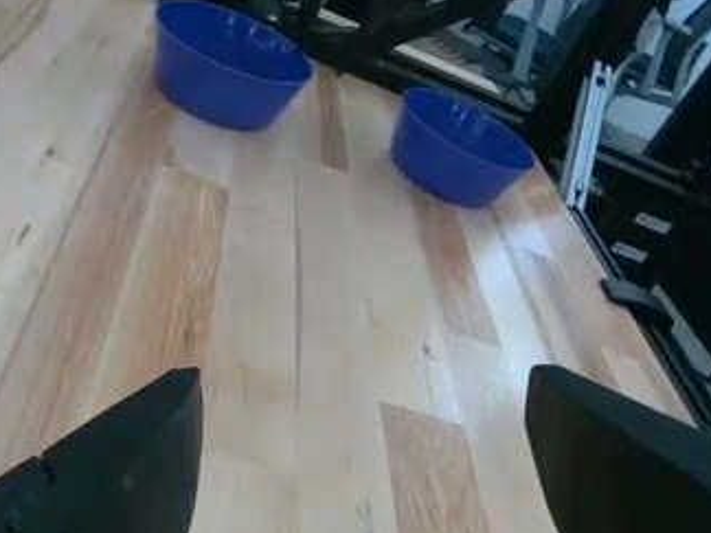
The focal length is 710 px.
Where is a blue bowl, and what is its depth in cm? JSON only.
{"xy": [222, 84], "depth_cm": 47.7}
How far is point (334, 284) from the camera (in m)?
0.408
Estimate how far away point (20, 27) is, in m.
0.496
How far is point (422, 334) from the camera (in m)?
0.404
